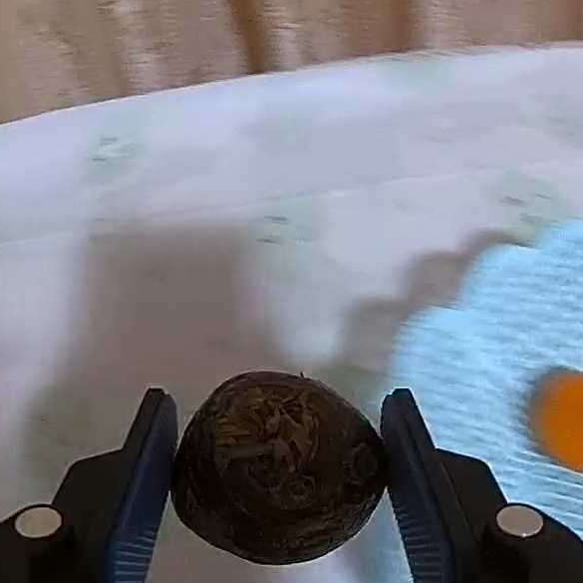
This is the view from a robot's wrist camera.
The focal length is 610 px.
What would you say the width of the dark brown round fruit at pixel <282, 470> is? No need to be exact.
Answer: 39 millimetres.
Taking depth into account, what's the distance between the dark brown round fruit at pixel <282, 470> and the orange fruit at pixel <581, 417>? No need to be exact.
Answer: 141 millimetres.
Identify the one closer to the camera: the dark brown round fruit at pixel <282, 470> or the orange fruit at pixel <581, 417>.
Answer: The dark brown round fruit.
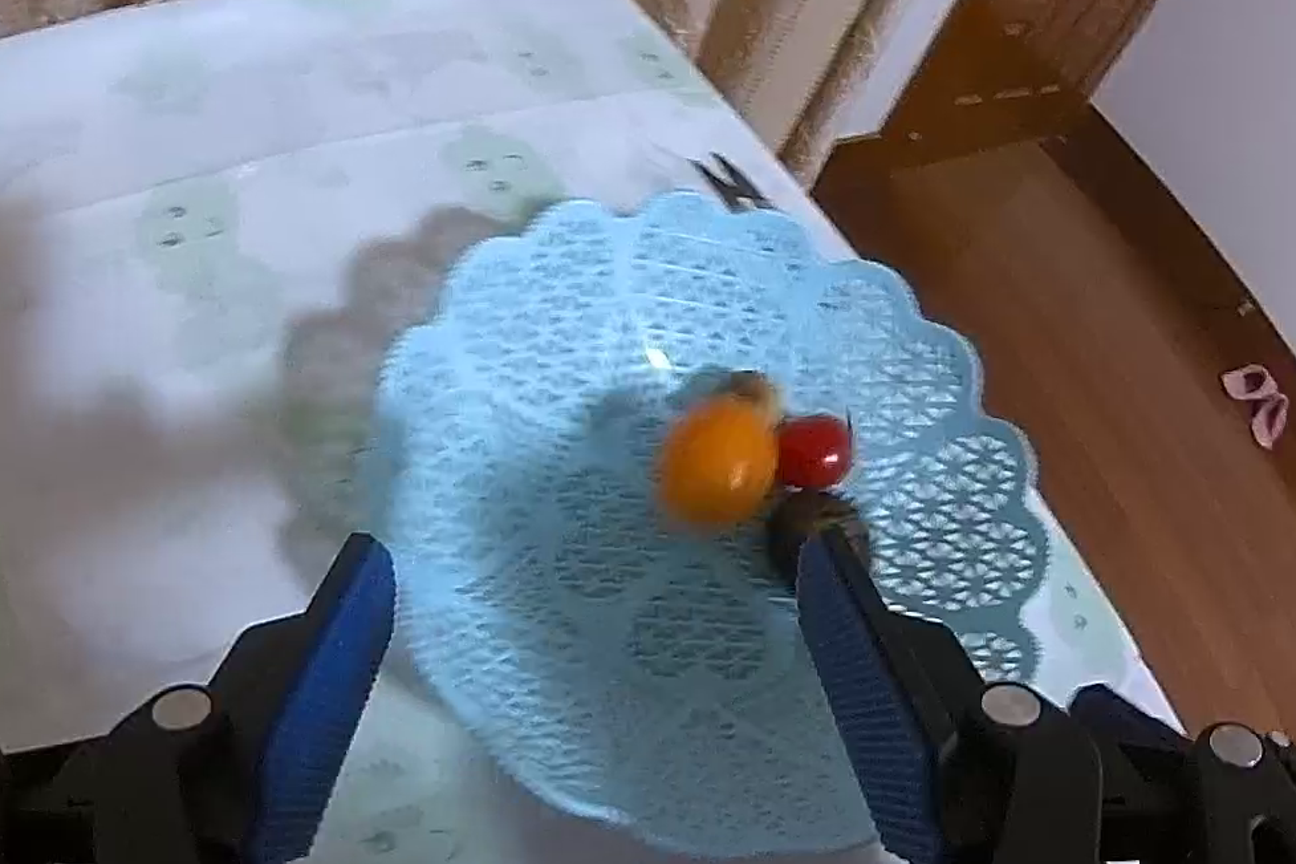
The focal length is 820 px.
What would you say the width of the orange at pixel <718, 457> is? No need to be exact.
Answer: 38 millimetres.
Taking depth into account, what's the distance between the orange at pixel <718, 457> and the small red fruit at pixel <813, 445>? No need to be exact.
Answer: 43 millimetres.
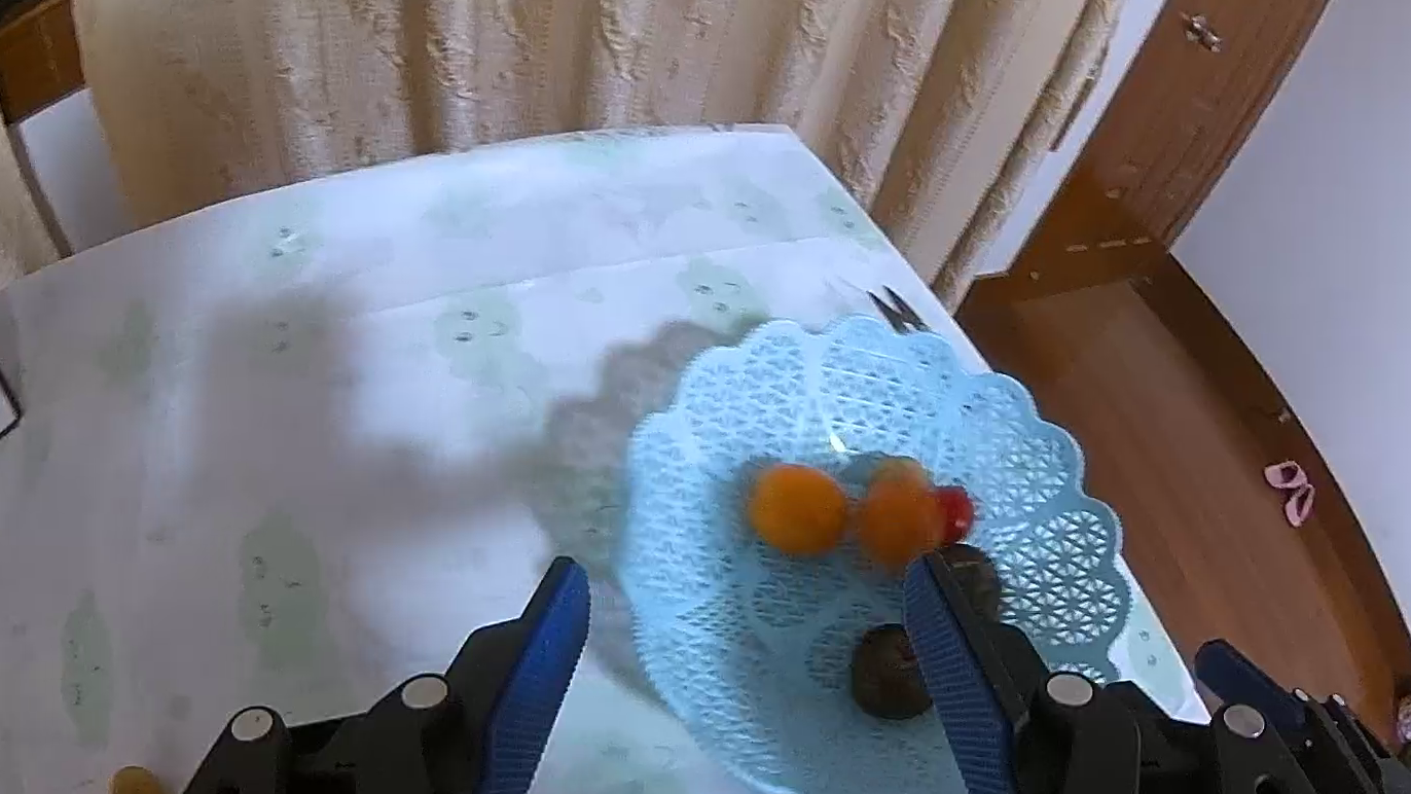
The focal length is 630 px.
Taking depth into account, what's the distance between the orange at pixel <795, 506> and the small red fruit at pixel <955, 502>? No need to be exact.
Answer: 78 millimetres.
